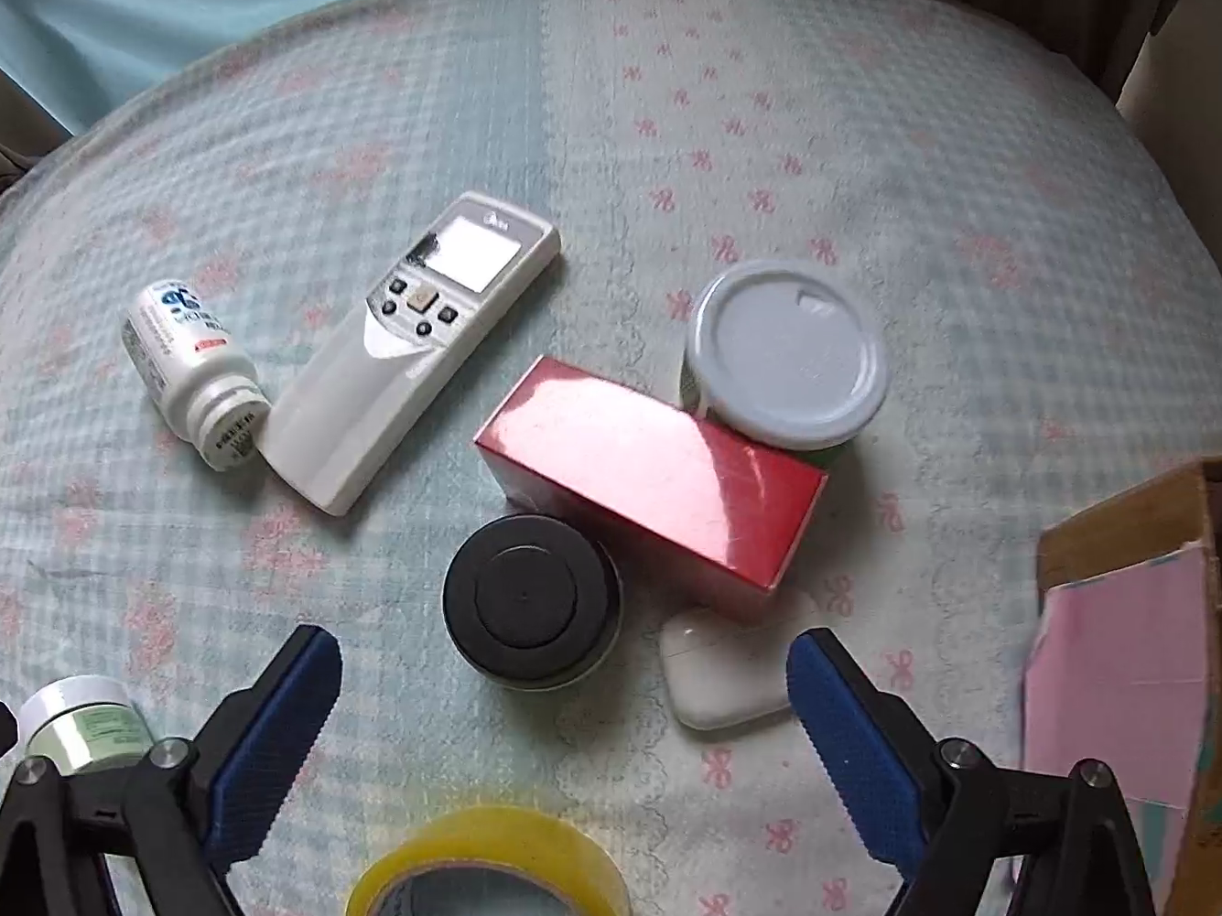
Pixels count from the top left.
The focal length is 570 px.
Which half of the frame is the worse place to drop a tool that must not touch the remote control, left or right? left
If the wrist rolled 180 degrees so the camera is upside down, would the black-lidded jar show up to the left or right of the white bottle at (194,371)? left
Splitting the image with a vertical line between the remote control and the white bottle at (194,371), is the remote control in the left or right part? right
